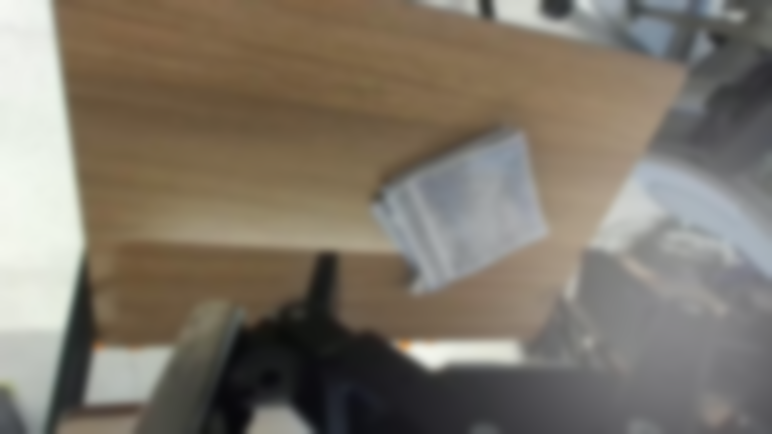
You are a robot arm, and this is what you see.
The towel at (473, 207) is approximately 0.18 metres in width.
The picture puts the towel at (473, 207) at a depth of 0.52 metres.
